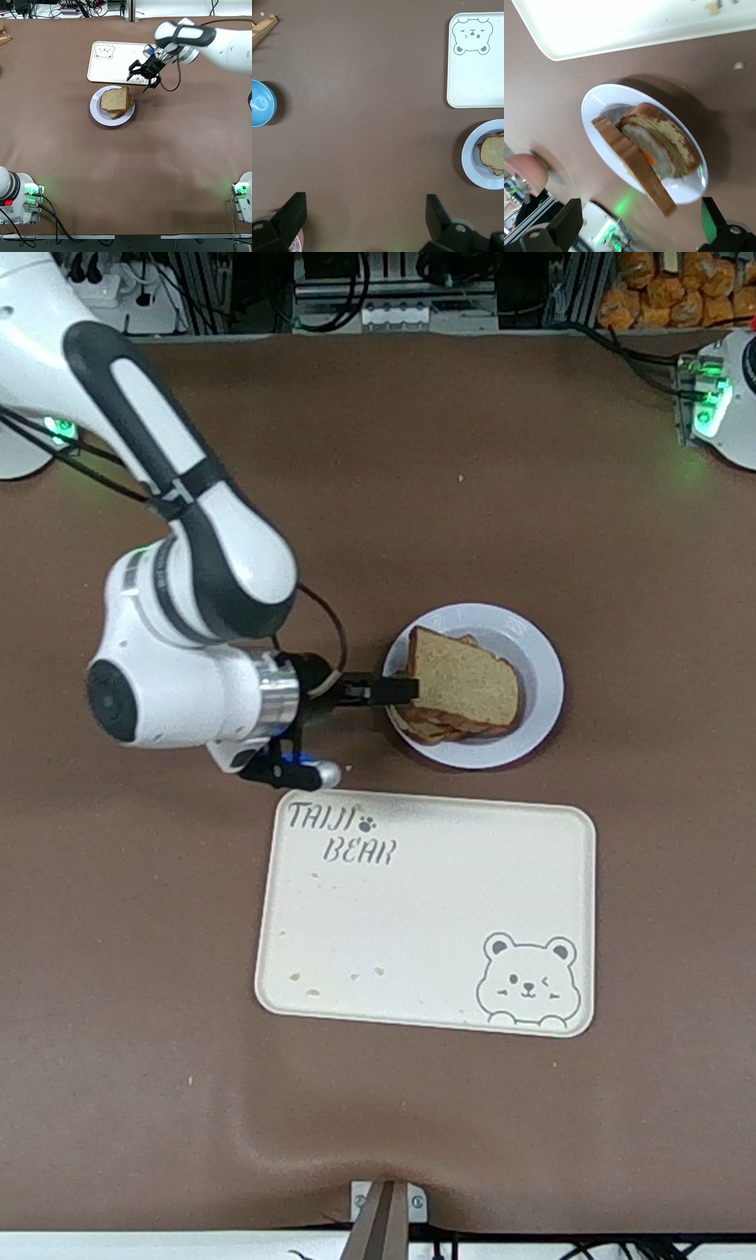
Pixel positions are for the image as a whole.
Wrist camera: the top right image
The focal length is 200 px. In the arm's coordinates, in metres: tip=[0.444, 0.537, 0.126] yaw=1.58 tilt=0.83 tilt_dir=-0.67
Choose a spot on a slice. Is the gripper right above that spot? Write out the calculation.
Slice: pixel (639, 168)
Going straight down, the gripper lands at: (688, 140)
Offset right in the image ≈ -0.032 m
Offset up in the image ≈ -0.022 m
Image right, in the arm's axes = (cos(yaw), sin(yaw)) = (cos(1.58), sin(1.58)) = (-0.009, 1.000)
Image up, in the arm's axes = (-sin(yaw), cos(yaw)) = (-1.000, -0.009)
Move = offset right × image right + offset up × image up = -0.032 × (-0.009, 1.000) + (-0.022) × (-1.000, -0.009) = (0.022, -0.032) m
Target = tip + move = (0.444, 0.537) + (0.022, -0.032) = (0.466, 0.505) m
Distance to move = √(0.022² + (-0.032)²) = 0.039 m
Lined up (within 0.02 m)? 0.039 ≥ 0.02, so no
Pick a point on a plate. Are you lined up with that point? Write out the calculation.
Plate: pixel (591, 105)
Going straight down, the gripper lands at: (688, 140)
Offset right in the image ≈ -0.160 m
Offset up in the image ≈ -0.022 m (as if seen from straight overhead; perspective puts the point's pixel above the landing spot)
Image right, in the arm's axes = (cos(yaw), sin(yaw)) = (cos(1.58), sin(1.58)) = (-0.009, 1.000)
Image up, in the arm's axes = (-sin(yaw), cos(yaw)) = (-1.000, -0.009)
Move = offset right × image right + offset up × image up = -0.160 × (-0.009, 1.000) + (-0.022) × (-1.000, -0.009) = (0.023, -0.160) m
Target = tip + move = (0.444, 0.537) + (0.023, -0.160) = (0.467, 0.377) m
Distance to move = √(0.023² + (-0.160)²) = 0.162 m
Lined up (within 0.02 m)? 0.162 ≥ 0.02, so no
